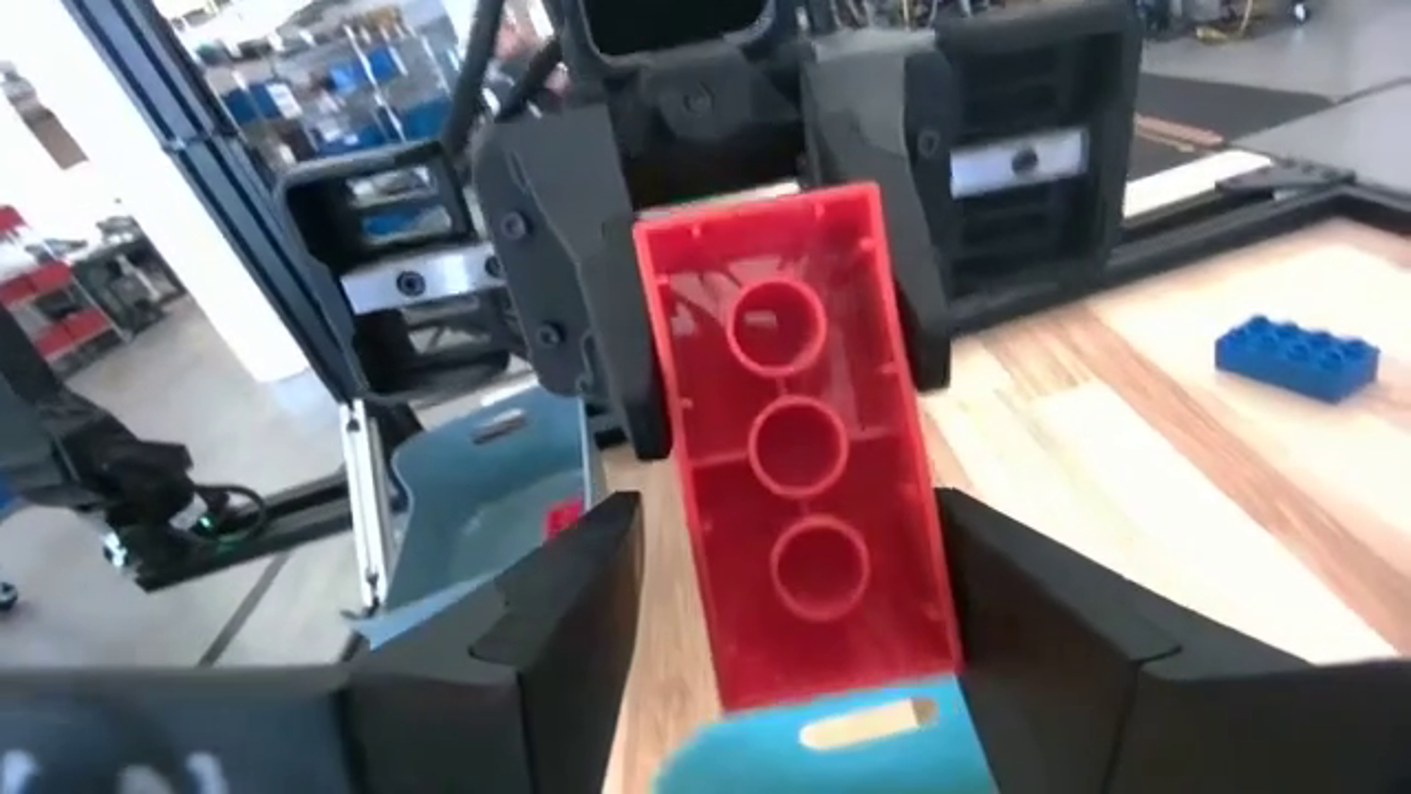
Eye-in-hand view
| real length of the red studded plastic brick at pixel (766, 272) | 64 mm |
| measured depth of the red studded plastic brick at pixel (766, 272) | 94 mm |
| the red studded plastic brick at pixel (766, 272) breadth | 31 mm |
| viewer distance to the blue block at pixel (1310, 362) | 372 mm |
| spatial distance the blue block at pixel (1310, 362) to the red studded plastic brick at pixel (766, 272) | 415 mm |
